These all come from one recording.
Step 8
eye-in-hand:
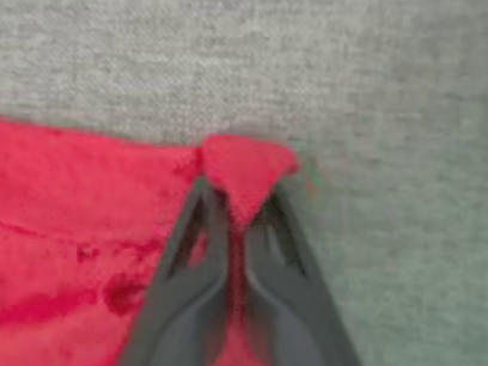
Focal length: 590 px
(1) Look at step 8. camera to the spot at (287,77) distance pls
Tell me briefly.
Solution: It's about 98 millimeters away.
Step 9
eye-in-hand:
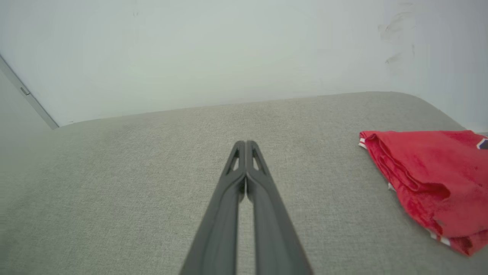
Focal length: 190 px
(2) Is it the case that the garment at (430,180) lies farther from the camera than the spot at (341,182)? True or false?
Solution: False
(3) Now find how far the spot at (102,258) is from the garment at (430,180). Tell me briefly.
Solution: Straight line: 380 millimeters.
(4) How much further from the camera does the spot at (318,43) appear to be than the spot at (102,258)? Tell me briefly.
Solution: Close to 335 millimeters.
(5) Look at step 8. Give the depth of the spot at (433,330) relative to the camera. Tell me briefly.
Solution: It's about 97 millimeters away.
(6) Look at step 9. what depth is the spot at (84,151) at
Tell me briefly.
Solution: 397 millimeters from the camera.
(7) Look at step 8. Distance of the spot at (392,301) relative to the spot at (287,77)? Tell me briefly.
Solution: They're about 41 millimeters apart.
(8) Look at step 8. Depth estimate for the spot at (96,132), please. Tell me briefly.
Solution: Approximately 105 millimeters.
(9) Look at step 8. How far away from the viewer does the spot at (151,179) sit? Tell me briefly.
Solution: It's about 101 millimeters away.
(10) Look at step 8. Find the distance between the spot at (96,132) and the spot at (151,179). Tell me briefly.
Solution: Around 15 millimeters, point to point.
